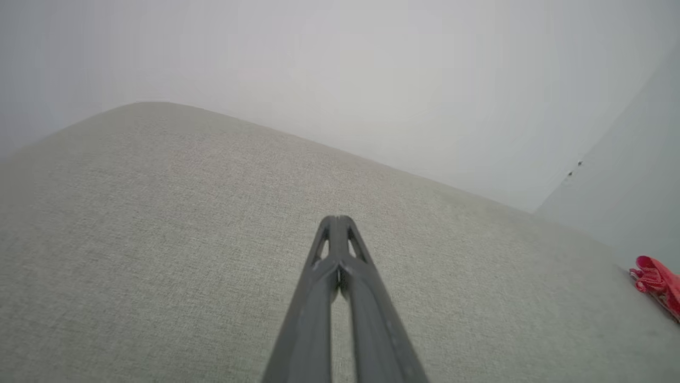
Hey, which is nearer the camera, pixel 285,102 or pixel 319,176?
Answer: pixel 319,176
Hey, which is nearer the camera, pixel 254,138 or pixel 483,154?
Answer: pixel 254,138
Hey, which is nearer the camera, pixel 405,51 or pixel 253,251?
Answer: pixel 253,251
If you measured straight from pixel 254,138 to pixel 319,176 with a ruler, what would you get?
Answer: about 13.6 centimeters
Depth reading at pixel 90,271?
Answer: about 17.6 centimeters
Estimate the distance that separates pixel 285,102 and pixel 405,51.
Answer: about 29.0 centimeters
Any idea how far pixel 253,251 is from pixel 90,271?
Answer: about 11.5 centimeters
